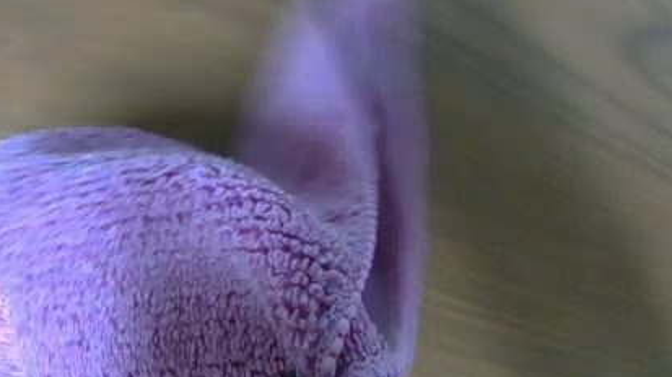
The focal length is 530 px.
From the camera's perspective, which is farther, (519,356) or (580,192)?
(580,192)

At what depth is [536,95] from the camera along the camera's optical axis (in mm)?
286

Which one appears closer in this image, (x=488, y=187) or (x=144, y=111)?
(x=144, y=111)

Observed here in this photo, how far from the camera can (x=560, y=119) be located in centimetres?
28.9

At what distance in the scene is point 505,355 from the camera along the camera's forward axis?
257 millimetres

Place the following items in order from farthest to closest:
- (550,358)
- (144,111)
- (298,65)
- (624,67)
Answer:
(624,67) > (550,358) > (298,65) > (144,111)

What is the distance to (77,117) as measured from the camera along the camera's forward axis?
208 mm

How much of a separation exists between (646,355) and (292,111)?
23.3cm

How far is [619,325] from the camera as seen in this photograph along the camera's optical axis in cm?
28.3

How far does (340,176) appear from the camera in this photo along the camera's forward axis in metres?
0.240

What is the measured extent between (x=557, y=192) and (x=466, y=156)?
0.190 ft

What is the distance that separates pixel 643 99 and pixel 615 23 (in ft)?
0.156

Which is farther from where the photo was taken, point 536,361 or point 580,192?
point 580,192

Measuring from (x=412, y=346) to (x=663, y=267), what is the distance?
0.164m

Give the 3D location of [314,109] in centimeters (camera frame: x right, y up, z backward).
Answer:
(-1.0, 3.6, -24.2)

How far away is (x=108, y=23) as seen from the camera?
0.217 meters

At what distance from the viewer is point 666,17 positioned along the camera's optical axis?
1.074ft

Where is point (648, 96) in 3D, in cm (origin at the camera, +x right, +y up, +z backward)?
(18.4, 5.4, -31.3)

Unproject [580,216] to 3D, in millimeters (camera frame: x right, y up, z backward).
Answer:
(131, -15, -284)

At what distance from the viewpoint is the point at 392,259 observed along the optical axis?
0.803ft

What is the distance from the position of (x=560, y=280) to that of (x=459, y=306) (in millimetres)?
62

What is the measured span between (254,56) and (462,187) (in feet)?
0.387

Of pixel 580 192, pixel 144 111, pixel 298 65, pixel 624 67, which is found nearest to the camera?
pixel 144 111
